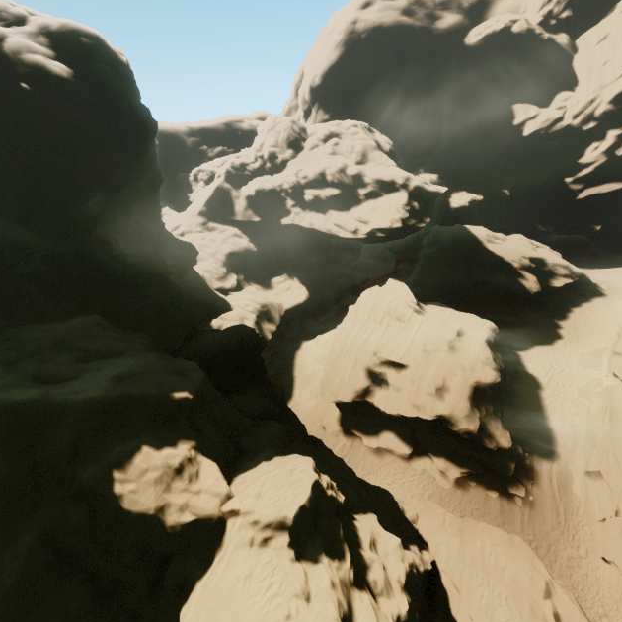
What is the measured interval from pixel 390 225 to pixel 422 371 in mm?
20142

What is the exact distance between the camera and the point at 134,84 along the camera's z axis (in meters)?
27.7

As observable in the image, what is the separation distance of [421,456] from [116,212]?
101 ft

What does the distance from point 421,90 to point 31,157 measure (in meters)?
82.4

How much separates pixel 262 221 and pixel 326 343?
24.0 meters

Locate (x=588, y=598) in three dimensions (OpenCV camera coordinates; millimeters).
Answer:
(15790, 16339, 18019)

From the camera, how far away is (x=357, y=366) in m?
28.9

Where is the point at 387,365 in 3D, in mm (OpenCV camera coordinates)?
(6765, 4824, 27980)

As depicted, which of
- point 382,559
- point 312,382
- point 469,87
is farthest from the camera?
point 469,87

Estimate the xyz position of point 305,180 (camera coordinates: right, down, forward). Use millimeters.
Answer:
(-806, -19268, 46419)

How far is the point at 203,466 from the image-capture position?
13842mm

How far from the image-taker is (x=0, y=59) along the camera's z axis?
20.8 metres

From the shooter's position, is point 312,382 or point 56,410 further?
point 312,382

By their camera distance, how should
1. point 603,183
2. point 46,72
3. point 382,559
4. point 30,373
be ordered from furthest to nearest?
point 603,183, point 46,72, point 30,373, point 382,559

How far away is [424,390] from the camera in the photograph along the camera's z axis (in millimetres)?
25301

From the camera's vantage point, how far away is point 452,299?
4582 cm

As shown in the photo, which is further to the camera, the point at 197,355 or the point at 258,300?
the point at 258,300

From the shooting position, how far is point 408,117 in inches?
3053

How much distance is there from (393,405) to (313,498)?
14741 mm

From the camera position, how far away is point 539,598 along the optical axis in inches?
577

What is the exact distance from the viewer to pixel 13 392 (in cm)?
1394

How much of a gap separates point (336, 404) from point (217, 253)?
91.8 feet

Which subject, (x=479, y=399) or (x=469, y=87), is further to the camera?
(x=469, y=87)
